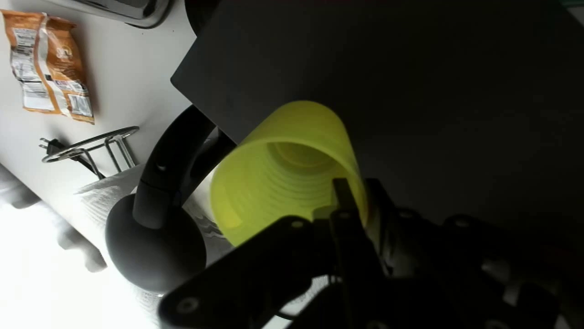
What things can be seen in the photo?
A yellow cup, a black gripper, an orange and white packet, a rounded black object with a curved band, a metal wire rack, a plug and a dark flat panel are in view.
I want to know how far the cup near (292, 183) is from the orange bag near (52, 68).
around 0.48 meters
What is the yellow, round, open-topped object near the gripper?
a cup
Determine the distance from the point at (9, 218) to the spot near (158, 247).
around 0.50 meters
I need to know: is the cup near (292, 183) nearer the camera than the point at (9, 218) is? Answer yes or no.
yes
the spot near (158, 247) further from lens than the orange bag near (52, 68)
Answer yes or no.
no
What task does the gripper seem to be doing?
It seems to be picking up or holding a yellow cup.
